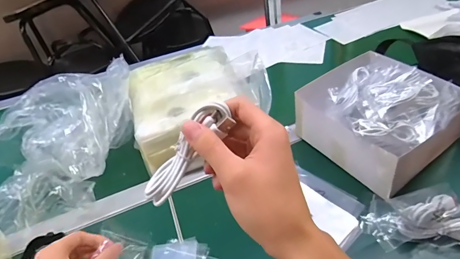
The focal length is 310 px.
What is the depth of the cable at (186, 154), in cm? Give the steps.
Edge pixels: (228, 106), (145, 195)
Physical span ≈ 9.9 cm
Span in pixels = √((228 − 145)² + (195 − 106)²) = 122 px
Depth = focal length × physical span ÷ span in pixels = 310 × 9.9 ÷ 122 = 25.2 cm
